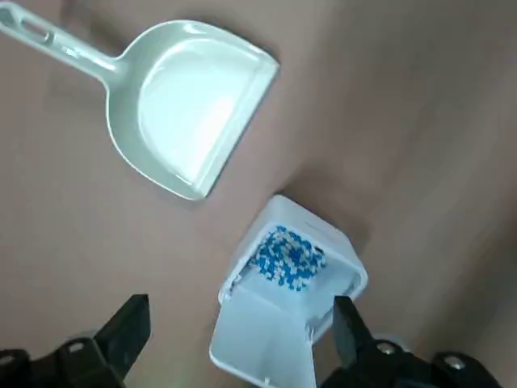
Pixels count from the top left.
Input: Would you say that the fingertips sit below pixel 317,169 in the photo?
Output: Yes
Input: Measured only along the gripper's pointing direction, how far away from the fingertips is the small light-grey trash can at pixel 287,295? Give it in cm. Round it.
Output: About 34 centimetres
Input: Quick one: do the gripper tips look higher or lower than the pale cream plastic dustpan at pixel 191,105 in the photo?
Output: Lower
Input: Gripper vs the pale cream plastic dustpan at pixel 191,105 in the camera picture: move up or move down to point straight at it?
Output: Up
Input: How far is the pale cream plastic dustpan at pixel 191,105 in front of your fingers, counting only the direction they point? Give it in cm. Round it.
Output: About 32 centimetres
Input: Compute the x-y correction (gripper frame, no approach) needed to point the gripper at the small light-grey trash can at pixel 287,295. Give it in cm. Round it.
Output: Right by 5 centimetres; down by 15 centimetres
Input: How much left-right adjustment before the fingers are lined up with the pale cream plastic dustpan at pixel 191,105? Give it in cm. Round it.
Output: Left by 10 centimetres
